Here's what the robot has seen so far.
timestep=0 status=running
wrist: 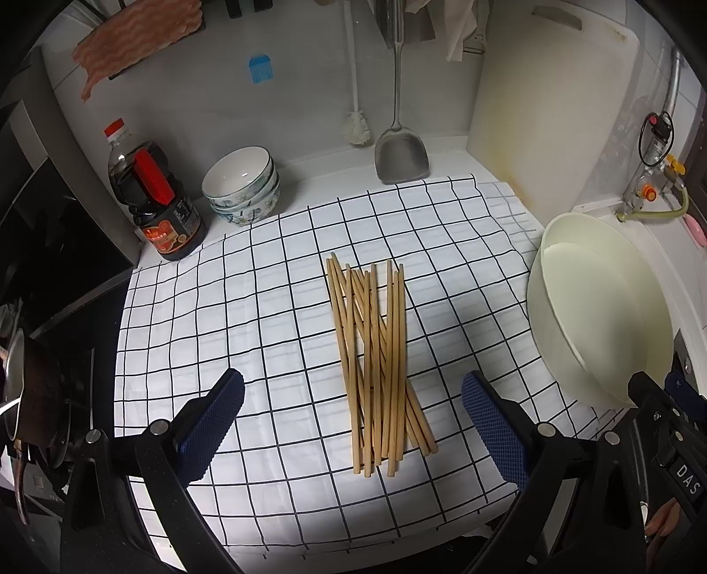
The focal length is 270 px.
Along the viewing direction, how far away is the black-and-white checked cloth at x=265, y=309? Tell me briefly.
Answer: The camera is 33.6 cm from the black-and-white checked cloth at x=265, y=309.
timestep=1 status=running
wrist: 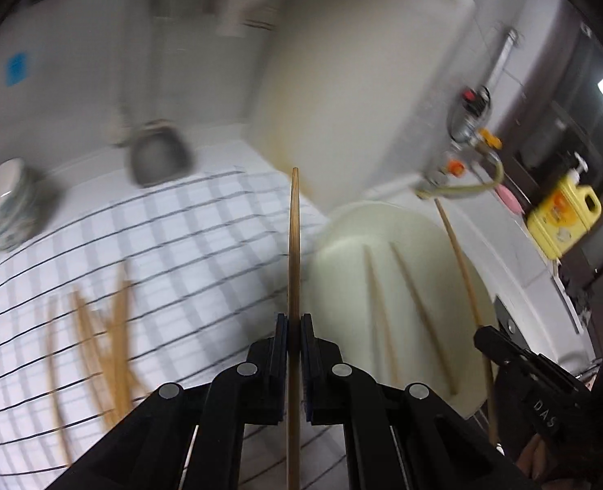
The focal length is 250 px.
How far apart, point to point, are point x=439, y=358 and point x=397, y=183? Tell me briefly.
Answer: I get 34.7 cm.
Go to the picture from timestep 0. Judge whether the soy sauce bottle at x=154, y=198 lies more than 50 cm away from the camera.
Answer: nope
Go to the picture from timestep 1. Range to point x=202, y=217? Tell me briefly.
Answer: The depth is 31.3 cm.
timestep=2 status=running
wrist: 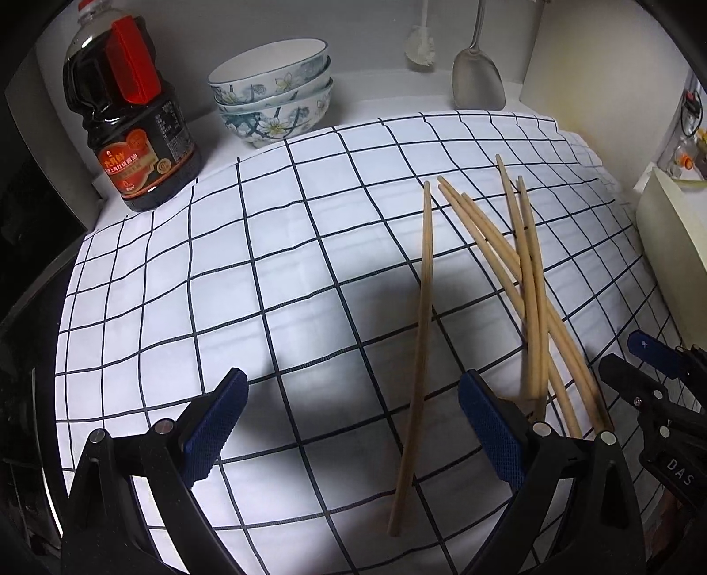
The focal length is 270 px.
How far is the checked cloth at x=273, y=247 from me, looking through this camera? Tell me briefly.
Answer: Around 17.6 cm.
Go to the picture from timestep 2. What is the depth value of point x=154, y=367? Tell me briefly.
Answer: I'd say 13.5 cm.
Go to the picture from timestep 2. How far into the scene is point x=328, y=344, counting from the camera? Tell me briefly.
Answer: That's 14.5 cm.
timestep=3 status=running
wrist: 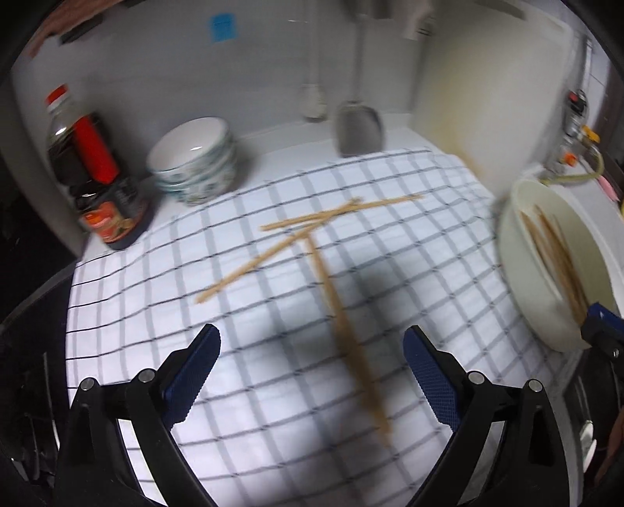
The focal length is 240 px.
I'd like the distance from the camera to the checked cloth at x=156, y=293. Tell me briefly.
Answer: 23.9 cm, roughly.
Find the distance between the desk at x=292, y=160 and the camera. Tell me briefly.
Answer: 38.0 cm.
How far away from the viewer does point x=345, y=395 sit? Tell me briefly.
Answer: 19.0 cm from the camera.
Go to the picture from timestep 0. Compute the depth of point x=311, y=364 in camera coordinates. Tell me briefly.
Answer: Roughly 29.8 cm.
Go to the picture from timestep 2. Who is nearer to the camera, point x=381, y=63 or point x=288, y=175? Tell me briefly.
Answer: I'd say point x=288, y=175.
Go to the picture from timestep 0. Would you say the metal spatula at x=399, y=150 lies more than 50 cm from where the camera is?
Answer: nope
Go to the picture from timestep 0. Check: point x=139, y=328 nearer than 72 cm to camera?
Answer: yep
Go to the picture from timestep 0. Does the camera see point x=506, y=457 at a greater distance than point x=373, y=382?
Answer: nope
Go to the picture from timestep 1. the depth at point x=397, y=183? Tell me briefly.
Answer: I'd estimate 47.9 cm.
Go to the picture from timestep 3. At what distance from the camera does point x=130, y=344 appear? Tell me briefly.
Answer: The camera is 20.3 cm from point x=130, y=344.
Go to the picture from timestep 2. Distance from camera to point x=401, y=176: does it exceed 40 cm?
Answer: nope
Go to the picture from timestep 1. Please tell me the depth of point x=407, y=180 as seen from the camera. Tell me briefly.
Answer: About 50.7 cm from the camera.
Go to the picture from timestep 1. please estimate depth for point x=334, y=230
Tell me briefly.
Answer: About 30.0 cm from the camera.
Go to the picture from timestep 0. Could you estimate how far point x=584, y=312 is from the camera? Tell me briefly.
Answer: Looks like 27.4 cm.
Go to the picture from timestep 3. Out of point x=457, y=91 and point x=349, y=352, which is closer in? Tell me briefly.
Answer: Point x=349, y=352 is closest.
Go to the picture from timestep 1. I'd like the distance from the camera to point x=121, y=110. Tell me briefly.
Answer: Looks like 26.0 cm.
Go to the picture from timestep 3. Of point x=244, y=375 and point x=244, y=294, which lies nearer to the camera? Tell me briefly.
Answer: It's point x=244, y=375.
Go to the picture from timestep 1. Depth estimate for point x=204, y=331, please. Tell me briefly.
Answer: Depth: 23.0 cm.
